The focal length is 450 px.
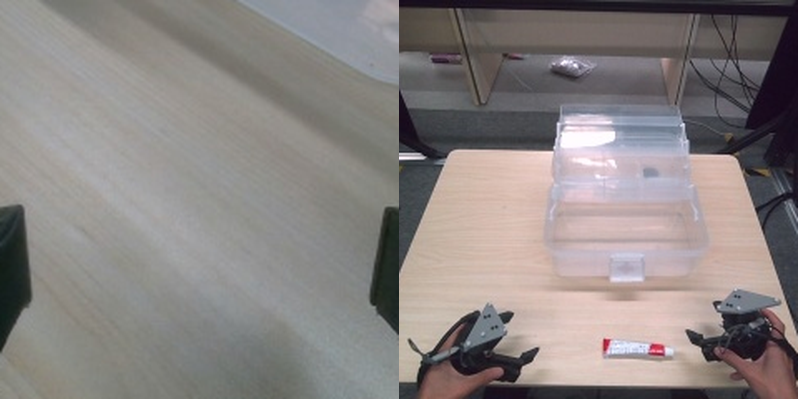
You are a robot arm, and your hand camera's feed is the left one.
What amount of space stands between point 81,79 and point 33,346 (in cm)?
10.2

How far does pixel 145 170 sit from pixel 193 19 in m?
0.078

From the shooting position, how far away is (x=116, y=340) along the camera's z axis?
0.430 feet

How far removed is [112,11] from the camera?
193mm

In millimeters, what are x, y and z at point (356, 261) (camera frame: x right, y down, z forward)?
(50, 20, 149)

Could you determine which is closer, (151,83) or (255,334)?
(255,334)

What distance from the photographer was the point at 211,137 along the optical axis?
0.167 metres

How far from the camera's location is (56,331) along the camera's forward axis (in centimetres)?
13.1

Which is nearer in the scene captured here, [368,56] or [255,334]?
[255,334]

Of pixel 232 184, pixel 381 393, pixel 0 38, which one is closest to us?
pixel 381 393

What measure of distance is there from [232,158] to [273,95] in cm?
3.4

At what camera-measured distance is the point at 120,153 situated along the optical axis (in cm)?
16.0

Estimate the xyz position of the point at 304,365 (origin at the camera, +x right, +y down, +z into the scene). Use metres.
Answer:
(0.030, 0.048, 0.133)

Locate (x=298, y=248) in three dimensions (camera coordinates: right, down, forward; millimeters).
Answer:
(32, 16, 149)

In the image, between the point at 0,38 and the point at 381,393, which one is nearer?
the point at 381,393

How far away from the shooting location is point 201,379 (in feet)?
0.422

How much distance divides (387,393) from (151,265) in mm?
77

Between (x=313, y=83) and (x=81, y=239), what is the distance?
10.9 centimetres

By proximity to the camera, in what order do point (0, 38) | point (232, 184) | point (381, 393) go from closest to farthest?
1. point (381, 393)
2. point (232, 184)
3. point (0, 38)

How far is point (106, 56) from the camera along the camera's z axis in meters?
0.181

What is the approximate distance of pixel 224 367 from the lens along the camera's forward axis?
13.1cm

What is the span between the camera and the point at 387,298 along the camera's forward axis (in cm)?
9.5

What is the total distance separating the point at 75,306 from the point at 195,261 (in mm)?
40
